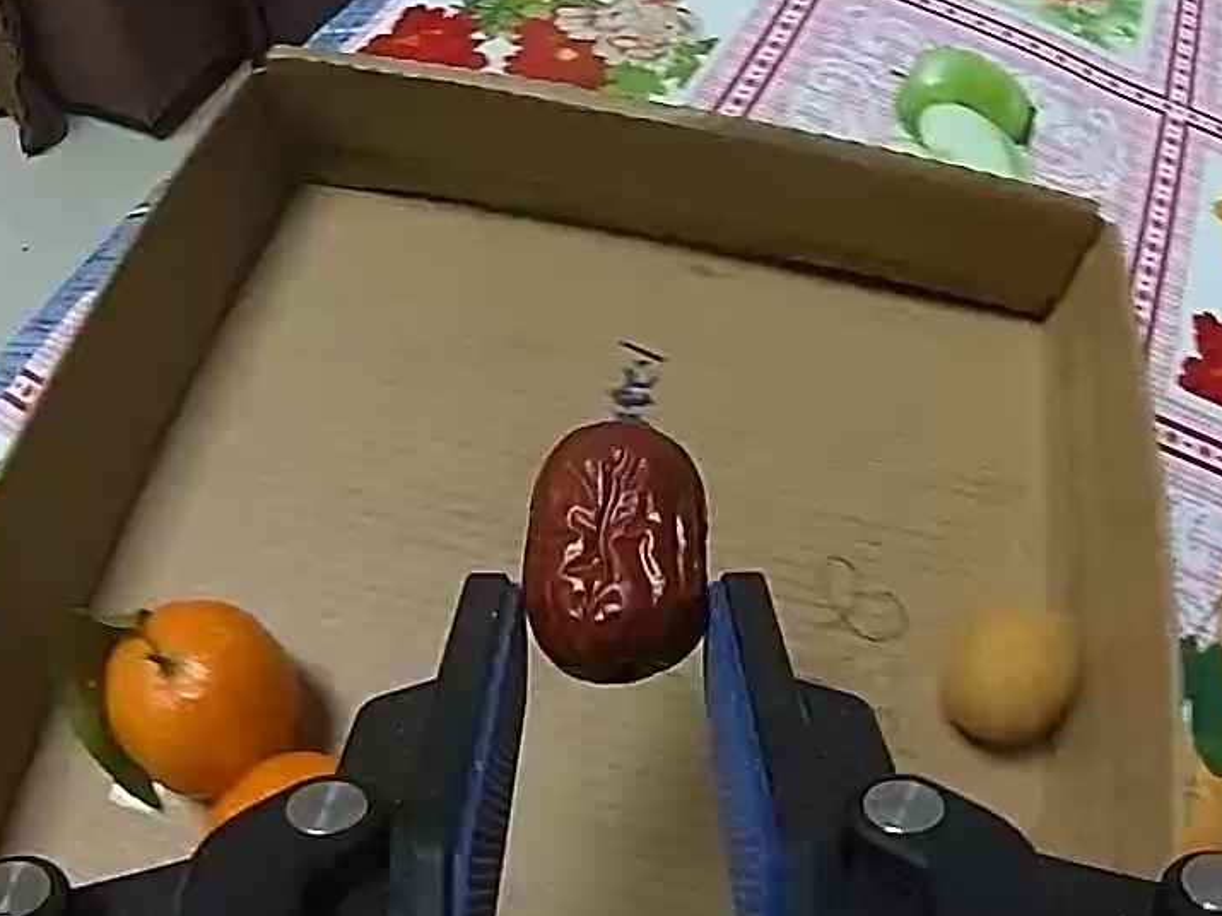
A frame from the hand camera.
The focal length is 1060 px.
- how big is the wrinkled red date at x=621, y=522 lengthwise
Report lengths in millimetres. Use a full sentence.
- In the real world, the longest dimension of the wrinkled red date at x=621, y=522 is about 32 mm.
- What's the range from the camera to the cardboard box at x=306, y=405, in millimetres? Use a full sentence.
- The z-distance from the camera to the cardboard box at x=306, y=405 is 223 mm.
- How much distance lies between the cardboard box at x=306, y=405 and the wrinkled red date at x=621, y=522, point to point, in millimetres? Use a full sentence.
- The straight-line distance between the cardboard box at x=306, y=405 and the wrinkled red date at x=621, y=522 is 123 mm.
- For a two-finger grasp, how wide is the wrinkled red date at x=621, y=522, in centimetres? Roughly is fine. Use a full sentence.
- The width across the wrinkled red date at x=621, y=522 works out to 2 cm.
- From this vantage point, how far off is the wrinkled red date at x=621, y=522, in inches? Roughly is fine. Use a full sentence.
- The wrinkled red date at x=621, y=522 appears at a camera distance of 5 in.
